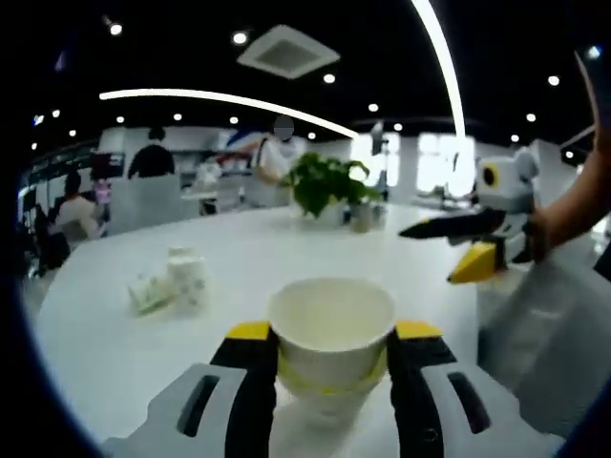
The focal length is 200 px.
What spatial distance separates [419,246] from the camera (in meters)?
0.622

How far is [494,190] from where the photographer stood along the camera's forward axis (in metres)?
0.171

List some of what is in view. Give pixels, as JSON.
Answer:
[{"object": "cup", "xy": [331, 329]}]

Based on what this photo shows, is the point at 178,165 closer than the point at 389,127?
Yes

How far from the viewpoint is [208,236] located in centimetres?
64.4

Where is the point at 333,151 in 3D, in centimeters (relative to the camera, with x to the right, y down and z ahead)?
(21.7, -256.4, 587.7)

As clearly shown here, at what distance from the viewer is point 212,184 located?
3.698 meters

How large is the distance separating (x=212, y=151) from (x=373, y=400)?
5601 millimetres

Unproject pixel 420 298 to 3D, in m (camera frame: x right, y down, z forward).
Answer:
(0.168, 0.113, 0.324)

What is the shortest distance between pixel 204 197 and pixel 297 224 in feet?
7.606

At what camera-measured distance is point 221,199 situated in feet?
8.340

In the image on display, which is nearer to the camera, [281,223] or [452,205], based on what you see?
[281,223]

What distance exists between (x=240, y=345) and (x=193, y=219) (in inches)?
42.65

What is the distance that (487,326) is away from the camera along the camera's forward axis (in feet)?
0.722

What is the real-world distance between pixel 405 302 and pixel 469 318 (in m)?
0.119

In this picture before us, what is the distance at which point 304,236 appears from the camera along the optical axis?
2.275 feet

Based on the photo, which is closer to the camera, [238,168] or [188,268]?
[188,268]

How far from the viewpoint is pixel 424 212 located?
1.489 metres
